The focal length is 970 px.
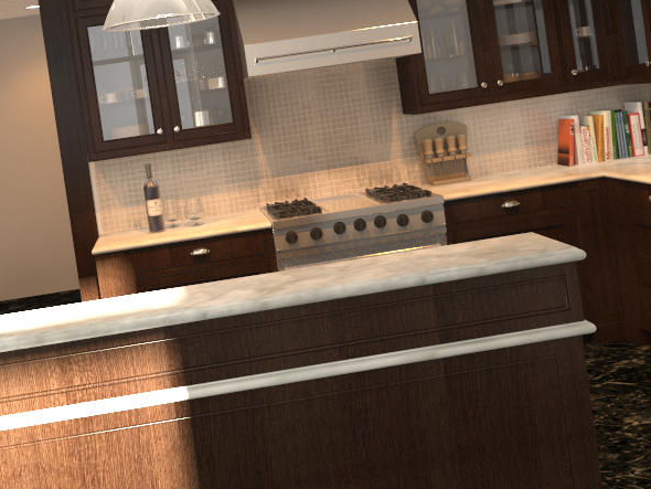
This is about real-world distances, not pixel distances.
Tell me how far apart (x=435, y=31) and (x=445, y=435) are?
3.35m

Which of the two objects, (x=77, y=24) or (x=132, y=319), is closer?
(x=132, y=319)

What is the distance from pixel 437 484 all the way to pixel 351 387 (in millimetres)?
329

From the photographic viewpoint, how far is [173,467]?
2.43m

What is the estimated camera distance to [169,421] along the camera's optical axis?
2.40m

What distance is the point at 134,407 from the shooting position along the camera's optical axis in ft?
7.78

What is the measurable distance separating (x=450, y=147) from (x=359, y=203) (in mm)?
733

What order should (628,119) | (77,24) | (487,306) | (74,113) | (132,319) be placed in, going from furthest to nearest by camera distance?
(628,119) > (74,113) > (77,24) > (487,306) > (132,319)

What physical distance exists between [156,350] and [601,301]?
361cm

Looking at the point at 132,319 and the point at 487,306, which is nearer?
the point at 132,319

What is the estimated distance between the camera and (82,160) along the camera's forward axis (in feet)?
18.0

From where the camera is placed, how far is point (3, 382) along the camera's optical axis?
2.33m

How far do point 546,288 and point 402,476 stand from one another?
23.1 inches

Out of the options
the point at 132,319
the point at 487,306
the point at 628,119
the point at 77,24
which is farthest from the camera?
the point at 628,119

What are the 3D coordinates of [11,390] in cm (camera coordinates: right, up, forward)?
(-75, -35, 234)

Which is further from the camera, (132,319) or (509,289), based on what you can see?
(509,289)

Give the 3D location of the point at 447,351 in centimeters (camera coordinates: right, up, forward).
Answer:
(29, -26, 248)

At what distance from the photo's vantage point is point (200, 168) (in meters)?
5.61

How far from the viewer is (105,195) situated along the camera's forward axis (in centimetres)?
554

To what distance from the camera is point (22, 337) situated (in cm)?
231

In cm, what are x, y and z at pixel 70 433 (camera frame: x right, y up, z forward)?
(-61, -45, 237)

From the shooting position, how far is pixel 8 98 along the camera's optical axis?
8.73 m

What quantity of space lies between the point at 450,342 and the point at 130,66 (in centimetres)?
325
